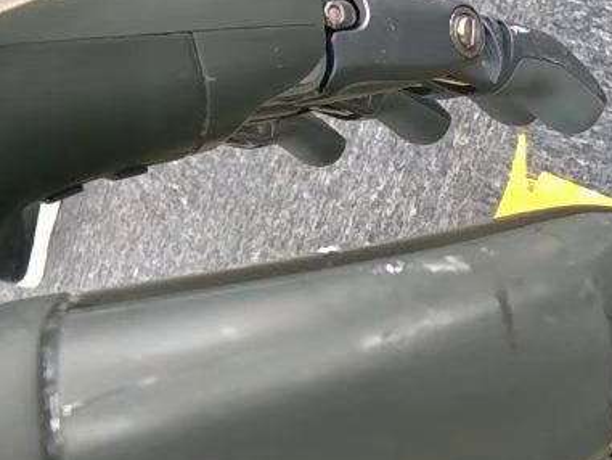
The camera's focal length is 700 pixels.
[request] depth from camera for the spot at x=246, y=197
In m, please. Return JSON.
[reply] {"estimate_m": 1.114}
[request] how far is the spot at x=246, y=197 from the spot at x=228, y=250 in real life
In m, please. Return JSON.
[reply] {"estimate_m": 0.091}
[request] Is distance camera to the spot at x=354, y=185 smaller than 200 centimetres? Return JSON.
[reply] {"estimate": true}
